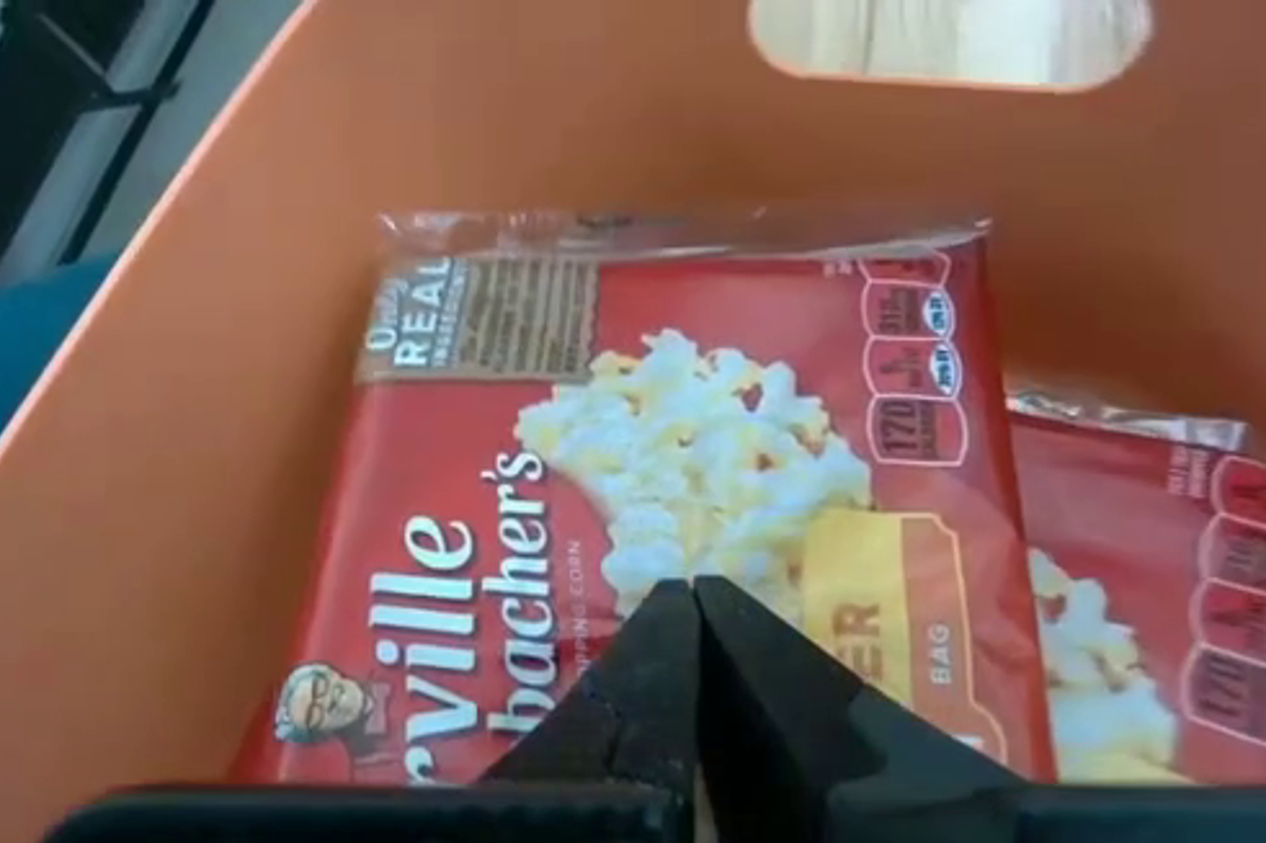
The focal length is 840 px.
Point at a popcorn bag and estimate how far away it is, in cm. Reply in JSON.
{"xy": [661, 403], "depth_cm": 12.5}
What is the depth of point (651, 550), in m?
0.118
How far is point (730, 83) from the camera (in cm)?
15.1
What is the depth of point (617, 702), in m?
0.070
